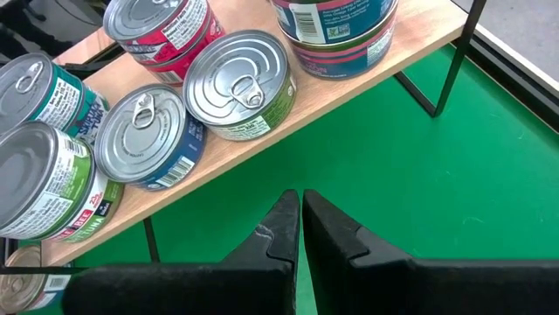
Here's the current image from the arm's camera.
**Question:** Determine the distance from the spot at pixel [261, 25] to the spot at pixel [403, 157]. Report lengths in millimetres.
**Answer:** 216 millimetres

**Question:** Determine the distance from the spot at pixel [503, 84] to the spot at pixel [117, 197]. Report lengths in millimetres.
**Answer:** 424 millimetres

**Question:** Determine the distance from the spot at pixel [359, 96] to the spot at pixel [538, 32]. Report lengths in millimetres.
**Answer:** 1108 millimetres

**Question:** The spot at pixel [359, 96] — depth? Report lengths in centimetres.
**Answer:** 38.2 centimetres from the camera.

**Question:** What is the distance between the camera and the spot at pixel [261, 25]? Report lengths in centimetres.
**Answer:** It's about 26.7 centimetres away.

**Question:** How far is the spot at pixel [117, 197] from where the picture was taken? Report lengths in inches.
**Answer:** The depth is 9.4 inches.

